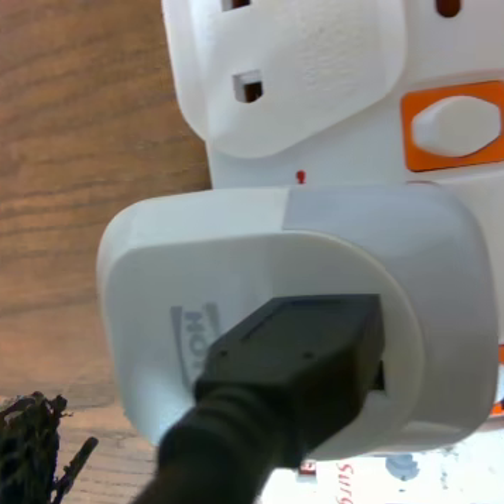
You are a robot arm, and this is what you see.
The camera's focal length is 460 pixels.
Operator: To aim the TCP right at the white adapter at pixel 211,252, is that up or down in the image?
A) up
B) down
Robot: A
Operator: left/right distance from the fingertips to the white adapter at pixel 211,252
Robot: left 0.3 in
